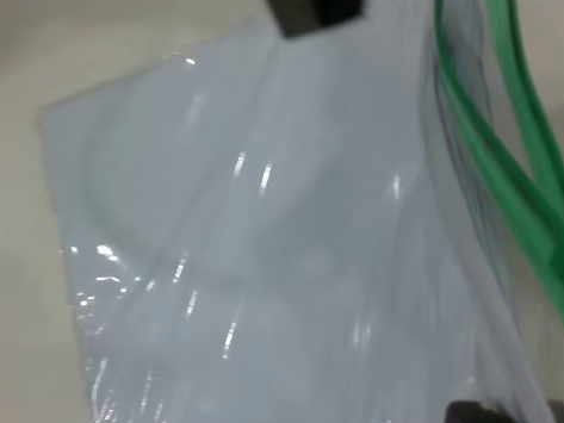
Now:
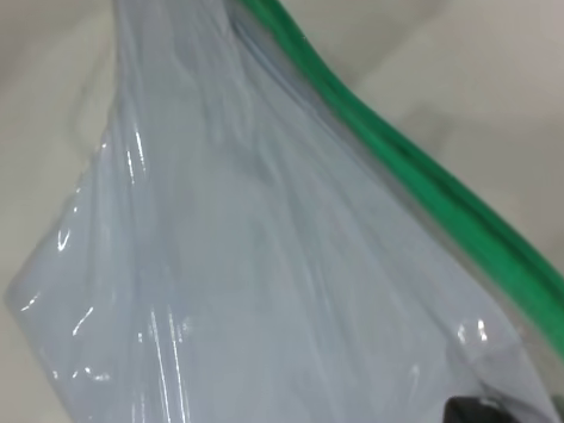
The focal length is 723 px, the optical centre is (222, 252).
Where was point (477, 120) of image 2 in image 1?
out of view
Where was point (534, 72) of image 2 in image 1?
out of view
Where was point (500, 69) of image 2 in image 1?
out of view
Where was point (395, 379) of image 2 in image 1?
out of view
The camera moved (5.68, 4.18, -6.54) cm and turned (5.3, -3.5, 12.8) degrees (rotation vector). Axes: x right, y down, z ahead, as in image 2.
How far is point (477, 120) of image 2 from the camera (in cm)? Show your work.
In image 1: out of view, so can't triangulate
Estimated depth ≈ 31.5 cm
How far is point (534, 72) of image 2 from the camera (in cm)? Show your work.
In image 1: out of view, so can't triangulate
Estimated depth ≈ 31.5 cm
